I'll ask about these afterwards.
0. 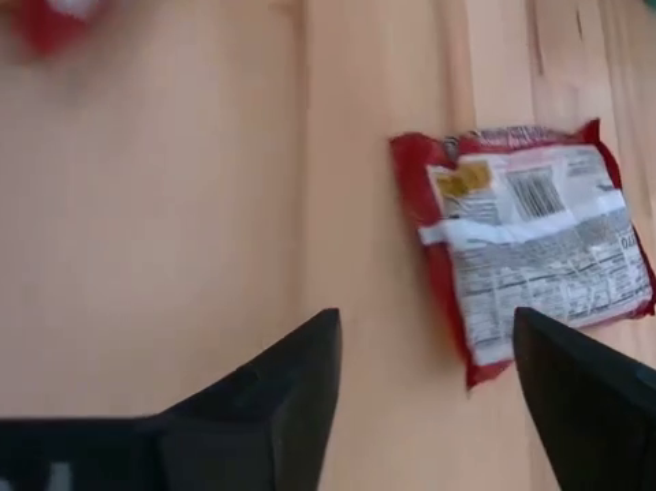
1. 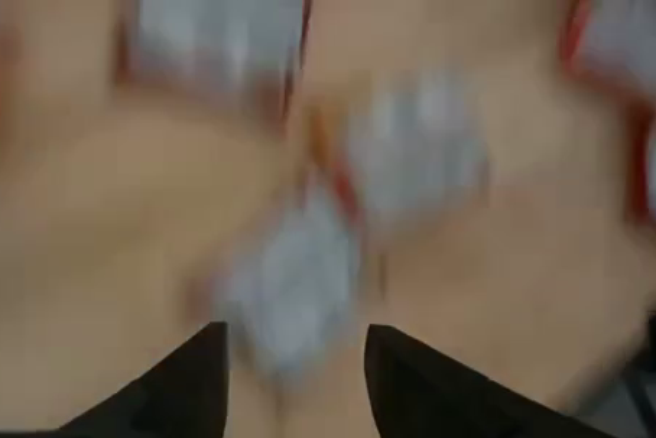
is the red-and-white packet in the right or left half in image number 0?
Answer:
Right
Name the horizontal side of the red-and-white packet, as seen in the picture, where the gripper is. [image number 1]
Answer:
Right
